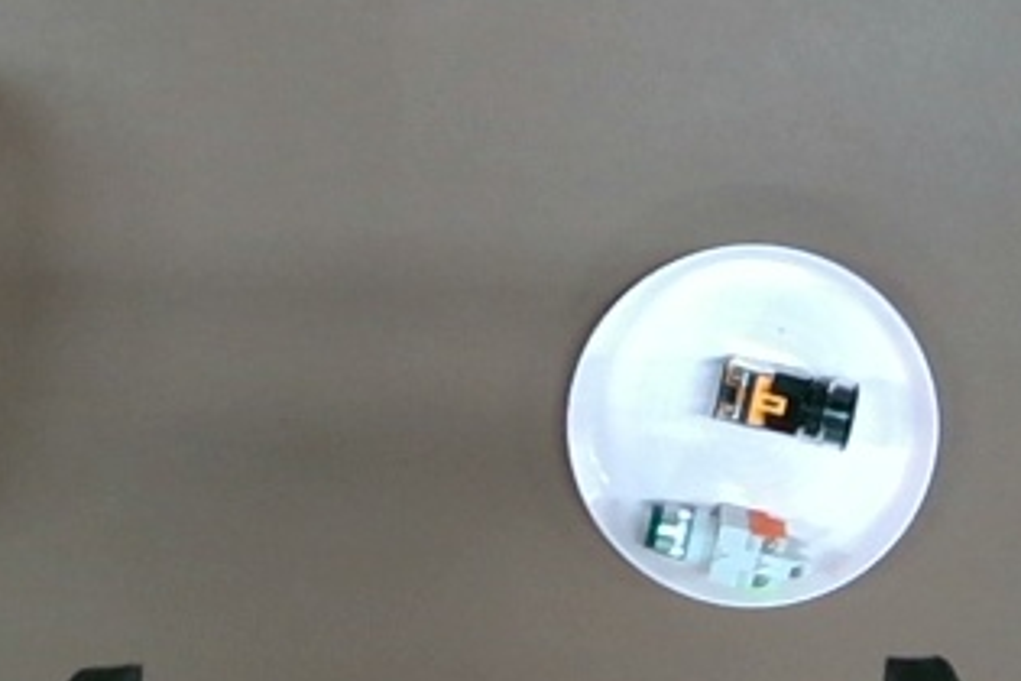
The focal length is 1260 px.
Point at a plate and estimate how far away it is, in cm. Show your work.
Position in the image: (779, 306)
Edges: (568, 424), (938, 424)
Size in pixels = 938 - 568 = 370 px
Actual size ≈ 18.6 cm
Distance = focal length · actual size / size in pixels = 1260 · 18.6 / 370 = 63.3 cm
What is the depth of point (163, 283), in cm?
66.4
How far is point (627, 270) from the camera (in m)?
0.646
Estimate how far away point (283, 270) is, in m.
0.659
